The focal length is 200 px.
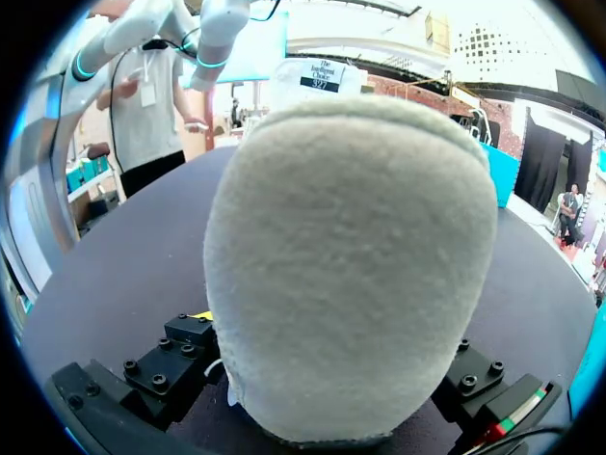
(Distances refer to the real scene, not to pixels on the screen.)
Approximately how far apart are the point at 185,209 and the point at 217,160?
14.11 inches

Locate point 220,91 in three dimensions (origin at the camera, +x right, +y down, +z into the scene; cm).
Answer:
(-191.8, -307.6, 355.5)

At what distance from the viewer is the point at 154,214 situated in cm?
26.4

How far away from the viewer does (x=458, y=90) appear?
11.027 ft

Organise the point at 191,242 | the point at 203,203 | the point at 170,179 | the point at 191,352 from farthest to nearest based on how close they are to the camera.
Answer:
the point at 170,179, the point at 203,203, the point at 191,242, the point at 191,352

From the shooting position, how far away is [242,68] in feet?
3.532

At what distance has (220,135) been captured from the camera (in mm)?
4014

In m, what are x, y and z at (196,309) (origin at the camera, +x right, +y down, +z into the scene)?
(-0.082, 0.061, 0.129)

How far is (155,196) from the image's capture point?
13.11 inches

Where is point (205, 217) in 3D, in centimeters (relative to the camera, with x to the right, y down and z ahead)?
(-13.2, -1.4, 25.3)

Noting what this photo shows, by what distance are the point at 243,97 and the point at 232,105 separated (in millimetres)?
290

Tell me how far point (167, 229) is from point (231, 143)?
6.973 ft

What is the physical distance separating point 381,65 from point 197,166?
6644 mm

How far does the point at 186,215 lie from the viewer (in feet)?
0.846

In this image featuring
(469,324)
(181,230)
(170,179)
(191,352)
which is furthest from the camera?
(170,179)

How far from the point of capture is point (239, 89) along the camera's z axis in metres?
3.621

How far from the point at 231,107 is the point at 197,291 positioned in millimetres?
4792

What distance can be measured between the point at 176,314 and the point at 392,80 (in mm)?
7204

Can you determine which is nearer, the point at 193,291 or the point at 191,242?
the point at 193,291

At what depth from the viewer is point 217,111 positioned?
3.747 metres

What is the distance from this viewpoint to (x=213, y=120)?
12.526 feet

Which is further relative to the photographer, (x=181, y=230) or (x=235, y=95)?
(x=235, y=95)

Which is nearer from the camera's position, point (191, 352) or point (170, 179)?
point (191, 352)
